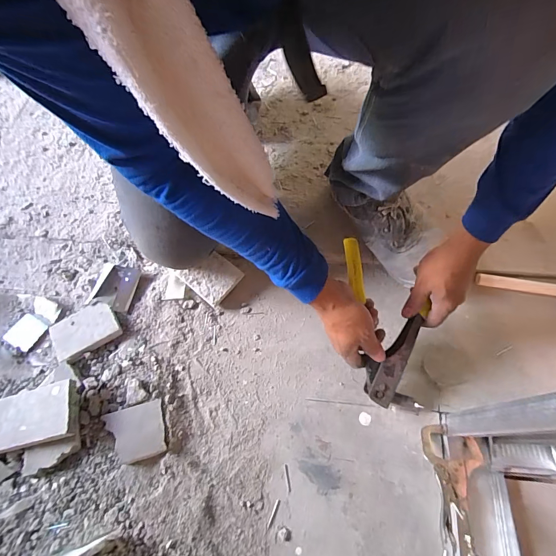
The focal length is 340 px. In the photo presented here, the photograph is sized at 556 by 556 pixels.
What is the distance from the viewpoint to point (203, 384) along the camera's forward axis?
54.4 centimetres

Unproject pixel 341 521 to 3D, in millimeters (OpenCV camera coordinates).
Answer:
(88, 336, 460)

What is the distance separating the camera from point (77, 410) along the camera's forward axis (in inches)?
19.71

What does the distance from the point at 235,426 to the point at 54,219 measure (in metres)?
0.547

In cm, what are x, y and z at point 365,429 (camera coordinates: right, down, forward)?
(13.4, 23.2, 51.4)

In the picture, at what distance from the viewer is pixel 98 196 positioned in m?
0.711

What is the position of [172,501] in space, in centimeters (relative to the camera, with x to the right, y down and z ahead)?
(-14.6, 31.0, 46.4)

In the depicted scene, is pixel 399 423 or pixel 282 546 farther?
pixel 399 423

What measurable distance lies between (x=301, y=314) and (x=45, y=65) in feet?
1.523

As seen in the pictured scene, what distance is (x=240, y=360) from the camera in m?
0.562

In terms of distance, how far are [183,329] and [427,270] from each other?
400 mm

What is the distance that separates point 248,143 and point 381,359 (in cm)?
34.4

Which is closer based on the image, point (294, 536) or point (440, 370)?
point (294, 536)

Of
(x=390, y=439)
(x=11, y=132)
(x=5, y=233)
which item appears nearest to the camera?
(x=390, y=439)

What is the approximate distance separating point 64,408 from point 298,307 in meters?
0.379

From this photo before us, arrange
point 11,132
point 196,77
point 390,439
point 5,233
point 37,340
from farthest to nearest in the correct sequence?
point 11,132, point 5,233, point 37,340, point 390,439, point 196,77

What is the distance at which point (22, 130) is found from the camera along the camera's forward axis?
0.827m

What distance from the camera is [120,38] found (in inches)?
6.69

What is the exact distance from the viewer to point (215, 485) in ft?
1.570

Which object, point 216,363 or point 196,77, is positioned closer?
point 196,77

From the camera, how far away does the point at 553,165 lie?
0.350 m

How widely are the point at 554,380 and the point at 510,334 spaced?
9.0cm

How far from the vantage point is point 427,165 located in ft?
1.278
